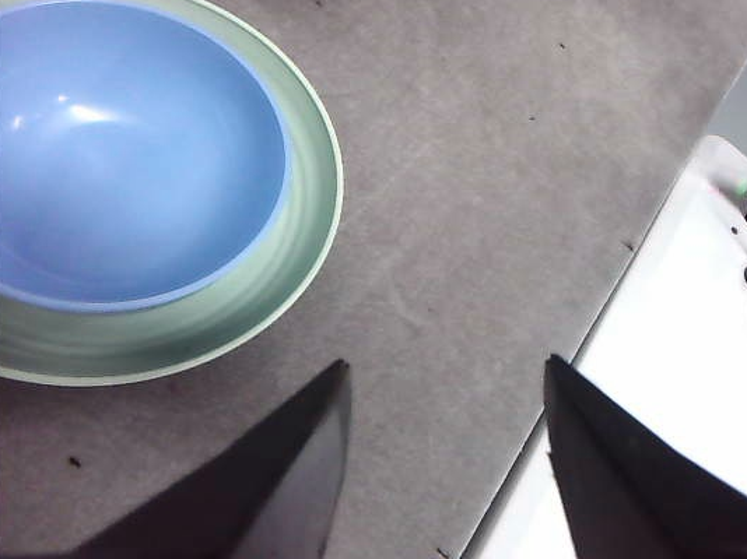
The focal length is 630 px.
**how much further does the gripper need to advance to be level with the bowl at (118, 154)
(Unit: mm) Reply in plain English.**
Still 187 millimeters.

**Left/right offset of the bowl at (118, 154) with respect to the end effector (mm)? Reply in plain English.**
Around 156 millimeters left.

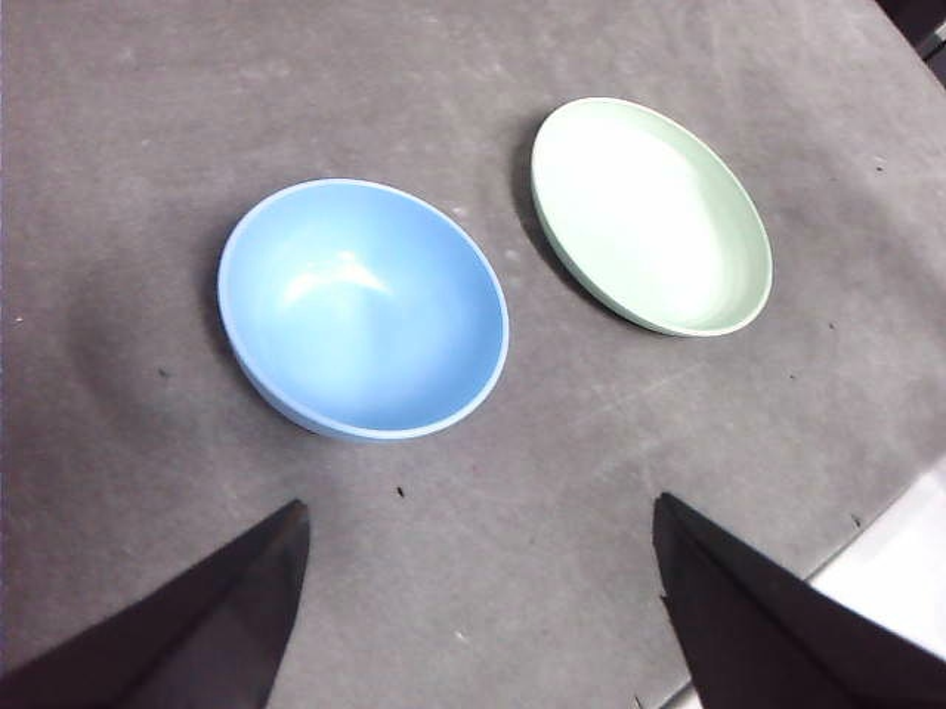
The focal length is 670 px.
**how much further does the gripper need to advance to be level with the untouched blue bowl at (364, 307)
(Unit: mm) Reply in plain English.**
Still 244 millimeters.

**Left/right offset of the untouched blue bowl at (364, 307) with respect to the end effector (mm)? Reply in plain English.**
Around 66 millimeters left.

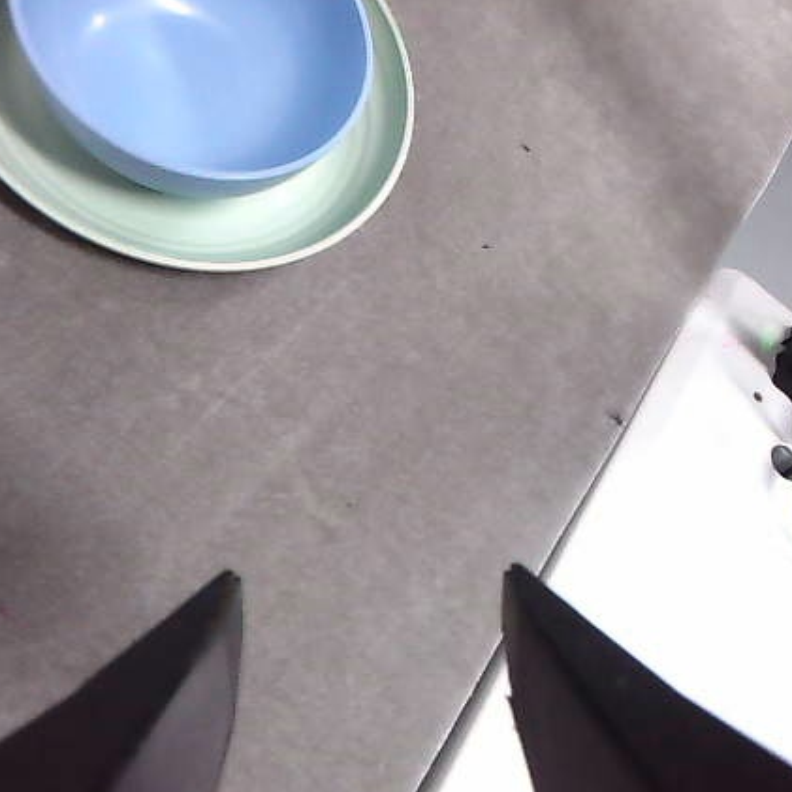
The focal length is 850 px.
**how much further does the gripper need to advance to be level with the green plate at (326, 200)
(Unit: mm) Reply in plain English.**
Still 291 millimeters.

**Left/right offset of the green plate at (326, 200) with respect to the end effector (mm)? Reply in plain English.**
Around 23 millimeters left.

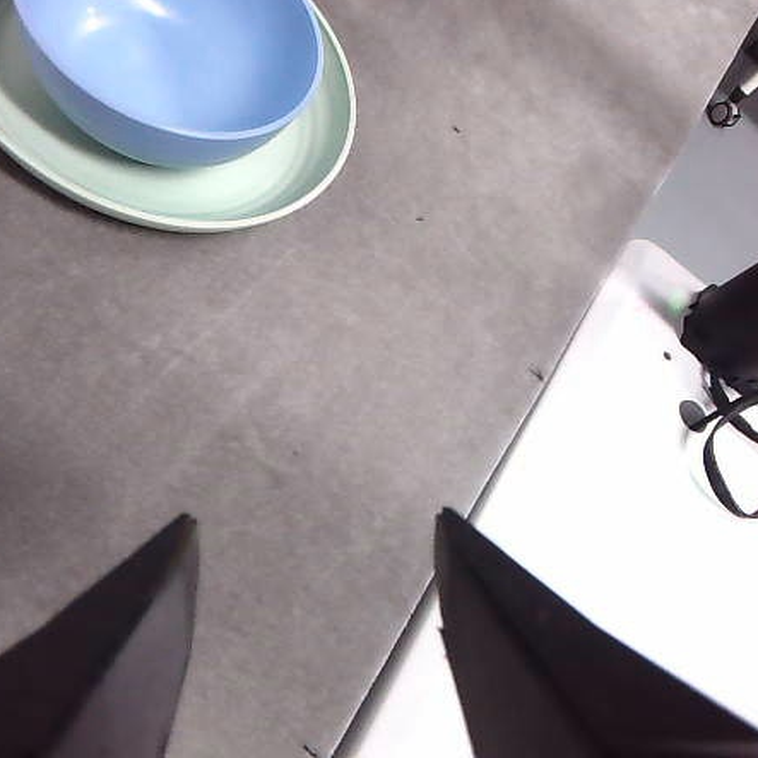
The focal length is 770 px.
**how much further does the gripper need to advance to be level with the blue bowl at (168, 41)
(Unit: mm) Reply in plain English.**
Still 324 millimeters.

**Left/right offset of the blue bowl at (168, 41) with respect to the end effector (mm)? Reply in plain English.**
Around 78 millimeters left.

